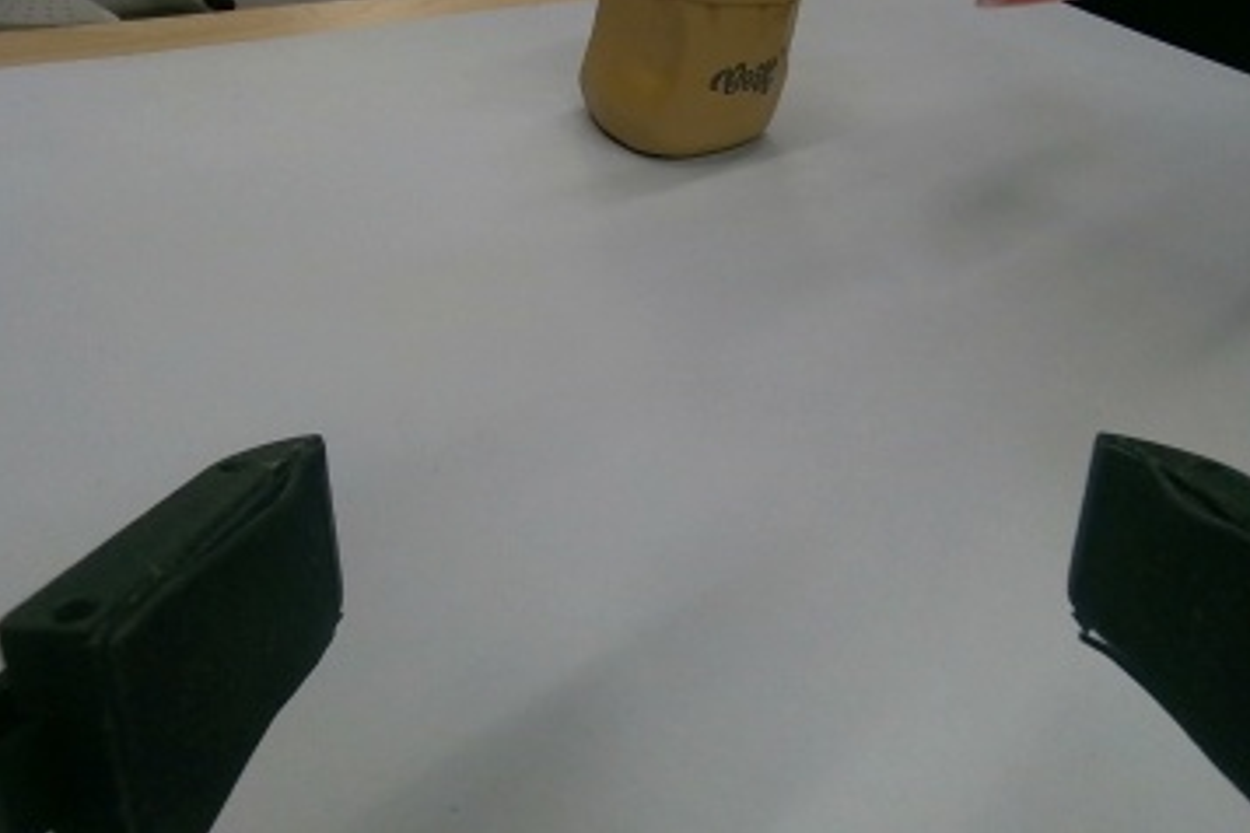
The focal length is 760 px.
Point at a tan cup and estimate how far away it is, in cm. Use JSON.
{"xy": [688, 54], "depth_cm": 27.7}
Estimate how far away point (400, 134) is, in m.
0.296
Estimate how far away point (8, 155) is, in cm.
25.4
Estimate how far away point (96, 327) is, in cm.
20.3
